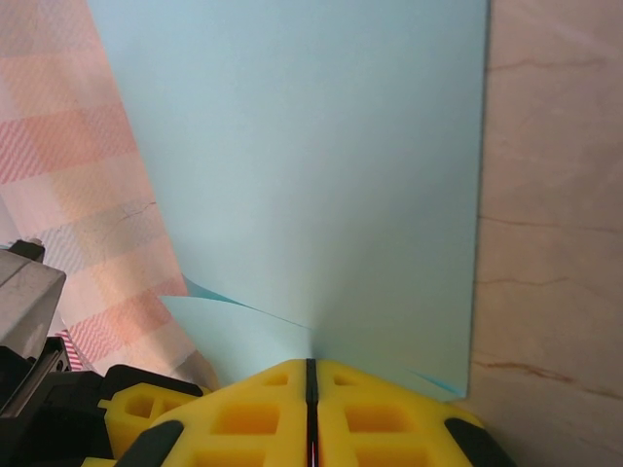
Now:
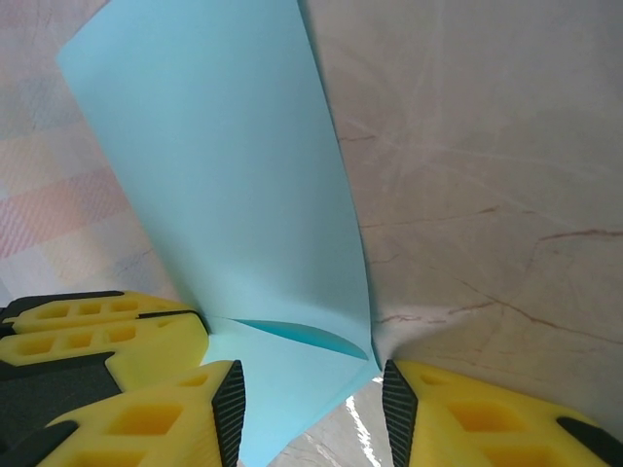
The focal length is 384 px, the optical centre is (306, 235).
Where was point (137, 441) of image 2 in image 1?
on the gripper
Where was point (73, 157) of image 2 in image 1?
[89, 75]
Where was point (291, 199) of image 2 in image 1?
[388, 163]
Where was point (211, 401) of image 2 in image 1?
on the gripper
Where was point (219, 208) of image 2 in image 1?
[268, 162]
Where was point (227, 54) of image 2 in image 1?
out of view
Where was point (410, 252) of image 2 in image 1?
[594, 279]
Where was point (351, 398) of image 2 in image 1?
hidden
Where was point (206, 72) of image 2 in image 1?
out of view
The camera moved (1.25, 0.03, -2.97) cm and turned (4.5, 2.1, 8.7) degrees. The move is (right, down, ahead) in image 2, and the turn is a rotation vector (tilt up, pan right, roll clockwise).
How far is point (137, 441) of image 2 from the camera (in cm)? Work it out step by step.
Match in image 1: it moves with the camera, so can't triangulate
Depth by eye ≈ 5.7 cm
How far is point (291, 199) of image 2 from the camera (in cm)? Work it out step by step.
Match in image 1: (388, 163)
Lens distortion: small
Without the rotation = (388, 163) rotated by (-4.5, -2.1, -8.7) degrees = (363, 184)
Parallax in x = 363 - 291 = 72 px
Pixels from centre = 363 - 306 = 57 px
Depth = (focal length * move right - pixels from centre * move ahead) / parallax = (384 * 1.25 - 57 * (-2.97)) / 72 = (480 - (-169.29)) / 72 = 649.29 / 72 = 9.0 cm
